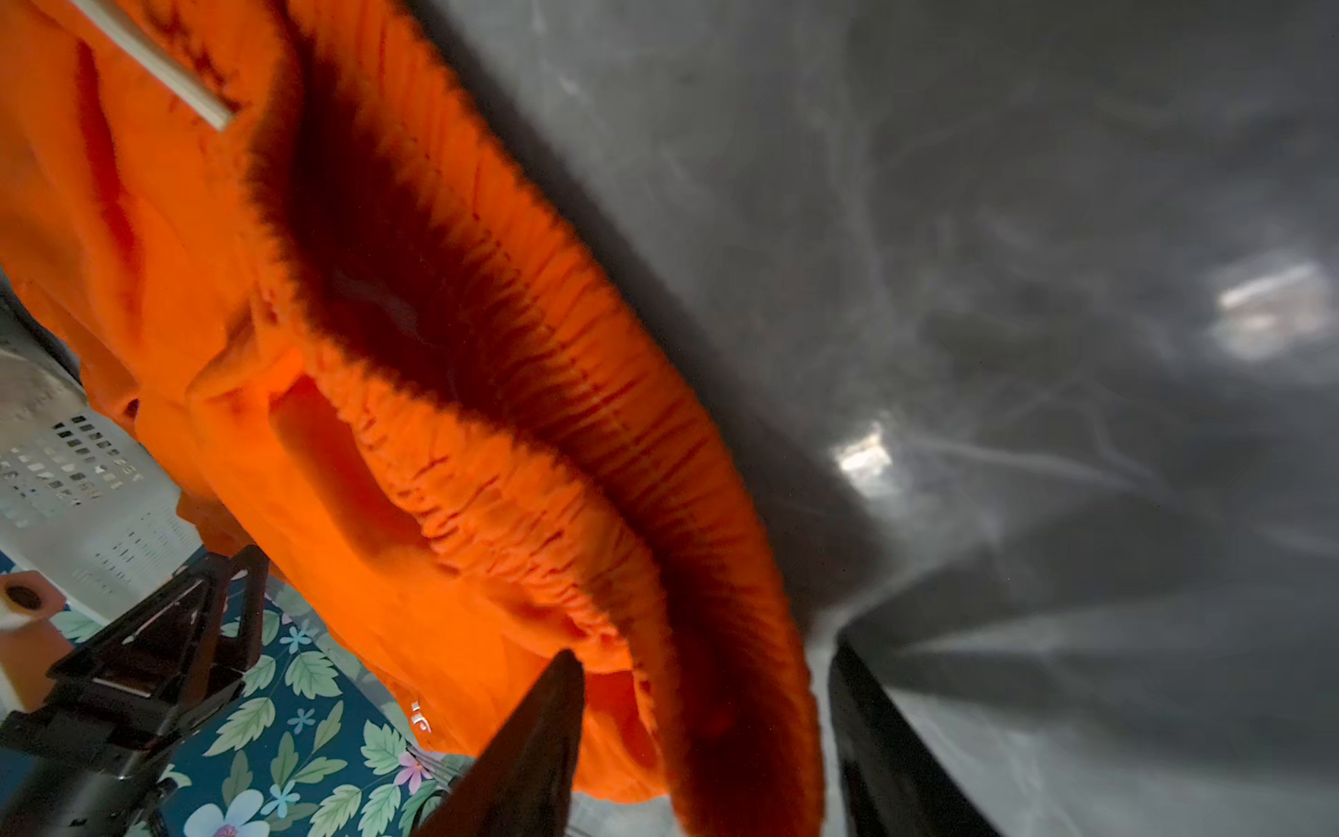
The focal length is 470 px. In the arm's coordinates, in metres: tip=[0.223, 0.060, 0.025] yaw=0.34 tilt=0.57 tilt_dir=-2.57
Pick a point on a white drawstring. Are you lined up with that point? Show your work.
White drawstring: at (216, 109)
Where the gripper would land: (694, 671)
Gap right in the image ≈ -0.089 m
Gap up in the image ≈ 0.089 m
Image right, in the arm's axes = (cos(yaw), sin(yaw)) = (cos(0.34), sin(0.34)) = (0.943, 0.333)
Image up, in the arm's axes = (-sin(yaw), cos(yaw)) = (-0.333, 0.943)
Move = gap right * image right + gap up * image up = -0.089 * (0.943, 0.333) + 0.089 * (-0.333, 0.943) = (-0.114, 0.054) m
New position = tip + move = (0.223, 0.060) + (-0.114, 0.054) = (0.109, 0.114) m
Distance to move = sqrt((-0.114)^2 + 0.054^2) = 0.126 m
Lined up (within 0.02 m)? 0.126 >= 0.02, so no
